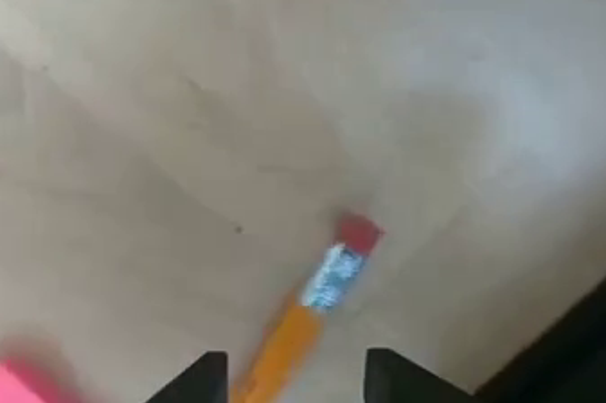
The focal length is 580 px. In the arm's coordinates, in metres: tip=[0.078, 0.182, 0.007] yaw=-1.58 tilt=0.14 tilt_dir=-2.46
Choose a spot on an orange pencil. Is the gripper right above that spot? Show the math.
Orange pencil: pixel (292, 340)
Spot straight below the gripper: (279, 316)
Error right in the image ≈ 0.003 m
Error up in the image ≈ -0.007 m
Image right, in the arm's axes = (cos(yaw), sin(yaw)) = (cos(-1.58), sin(-1.58)) = (-0.009, -1.000)
Image up, in the arm's axes = (-sin(yaw), cos(yaw)) = (1.000, -0.009)
Move = error right * image right + error up * image up = 0.003 * (-0.009, -1.000) + (-0.007) * (1.000, -0.009) = (-0.007, -0.003) m
Target = tip + move = (0.078, 0.182) + (-0.007, -0.003) = (0.071, 0.179) m
Distance to move = sqrt((-0.007)^2 + (-0.003)^2) = 0.008 m
Lined up (within 0.02 m)? 0.008 < 0.02, so yes
